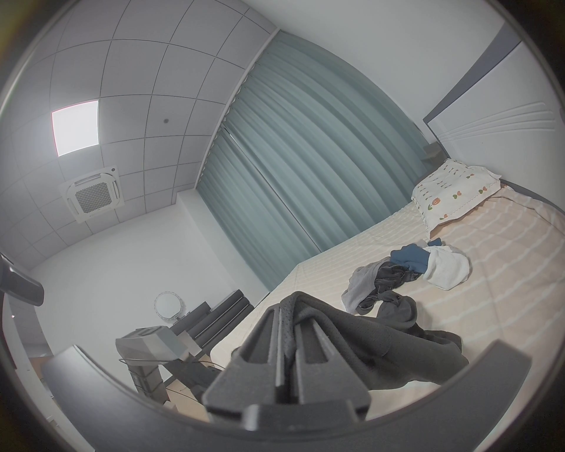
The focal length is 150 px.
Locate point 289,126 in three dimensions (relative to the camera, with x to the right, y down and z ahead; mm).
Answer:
(89, -1175, 1602)

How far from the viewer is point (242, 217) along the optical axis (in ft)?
8.589

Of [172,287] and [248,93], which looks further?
[172,287]

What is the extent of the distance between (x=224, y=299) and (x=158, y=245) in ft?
5.565

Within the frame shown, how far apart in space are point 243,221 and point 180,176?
1.550 meters

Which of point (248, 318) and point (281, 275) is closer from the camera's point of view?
point (248, 318)

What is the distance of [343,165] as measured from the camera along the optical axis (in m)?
1.475

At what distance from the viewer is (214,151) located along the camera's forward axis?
96.09 inches

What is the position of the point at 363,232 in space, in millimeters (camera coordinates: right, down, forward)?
(747, 60, 1290)

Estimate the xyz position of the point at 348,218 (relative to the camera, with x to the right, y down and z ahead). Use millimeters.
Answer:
(756, -85, 1646)

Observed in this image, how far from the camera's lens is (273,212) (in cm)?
220.1

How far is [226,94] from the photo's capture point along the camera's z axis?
5.554 feet

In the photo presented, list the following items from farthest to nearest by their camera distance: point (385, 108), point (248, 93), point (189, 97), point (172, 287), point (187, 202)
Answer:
point (187, 202), point (172, 287), point (248, 93), point (189, 97), point (385, 108)

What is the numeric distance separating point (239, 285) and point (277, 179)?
82.56 inches

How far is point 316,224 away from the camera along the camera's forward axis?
1900 millimetres

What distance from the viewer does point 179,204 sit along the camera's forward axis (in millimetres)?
2987

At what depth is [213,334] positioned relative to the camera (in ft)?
6.658

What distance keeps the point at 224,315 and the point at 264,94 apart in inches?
133.79

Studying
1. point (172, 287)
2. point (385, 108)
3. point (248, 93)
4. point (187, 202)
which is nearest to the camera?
point (385, 108)

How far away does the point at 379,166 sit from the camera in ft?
4.206

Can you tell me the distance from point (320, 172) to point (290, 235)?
0.964 metres

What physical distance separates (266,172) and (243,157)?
484 millimetres

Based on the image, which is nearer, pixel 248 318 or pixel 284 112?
pixel 248 318
